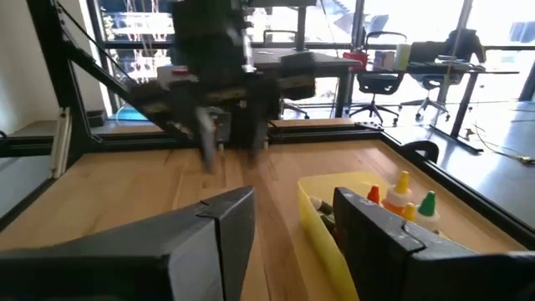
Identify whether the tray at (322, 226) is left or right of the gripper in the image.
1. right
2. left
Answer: 1. right
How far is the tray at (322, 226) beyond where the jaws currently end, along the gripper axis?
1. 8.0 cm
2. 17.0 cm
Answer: 2. 17.0 cm
